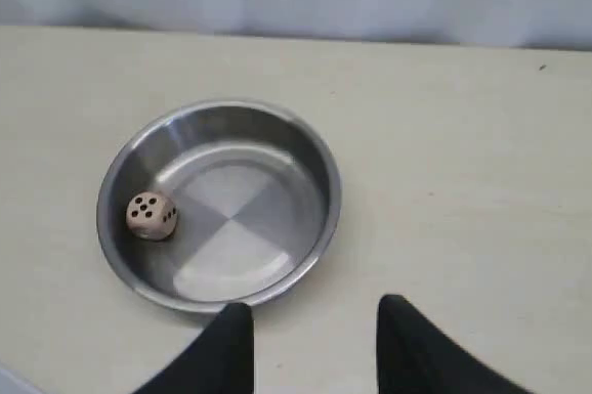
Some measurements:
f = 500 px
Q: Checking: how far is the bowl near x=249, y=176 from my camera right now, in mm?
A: The bowl near x=249, y=176 is at a depth of 424 mm.
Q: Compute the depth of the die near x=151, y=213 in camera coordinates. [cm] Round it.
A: From where the picture was taken, the die near x=151, y=213 is about 39 cm away.
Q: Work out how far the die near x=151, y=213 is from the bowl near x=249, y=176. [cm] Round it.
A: A straight line from the die near x=151, y=213 to the bowl near x=249, y=176 would be 9 cm long.
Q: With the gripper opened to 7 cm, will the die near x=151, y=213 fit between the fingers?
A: yes
